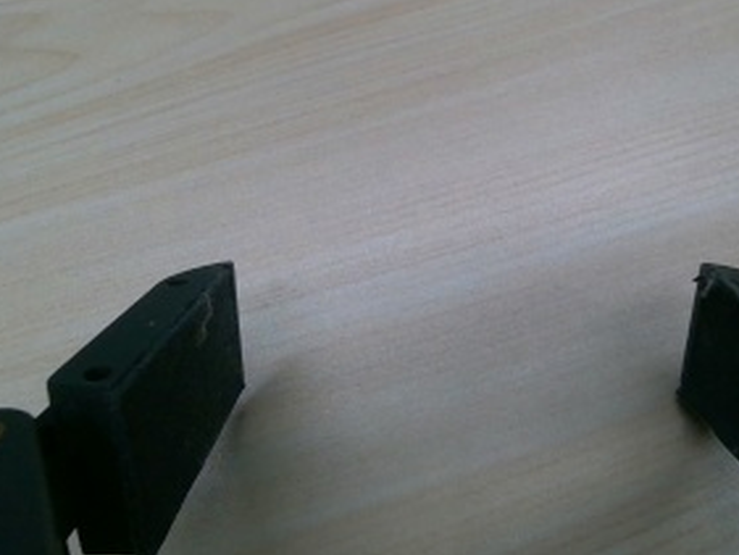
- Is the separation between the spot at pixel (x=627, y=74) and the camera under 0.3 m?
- yes
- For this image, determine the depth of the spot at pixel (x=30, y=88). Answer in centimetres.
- approximately 15.5 cm
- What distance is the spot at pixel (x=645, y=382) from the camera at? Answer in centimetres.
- approximately 10.4 cm
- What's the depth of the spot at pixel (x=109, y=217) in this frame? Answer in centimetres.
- approximately 13.4 cm
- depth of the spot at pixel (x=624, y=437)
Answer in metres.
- approximately 0.101 m
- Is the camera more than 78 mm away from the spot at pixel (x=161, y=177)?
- yes
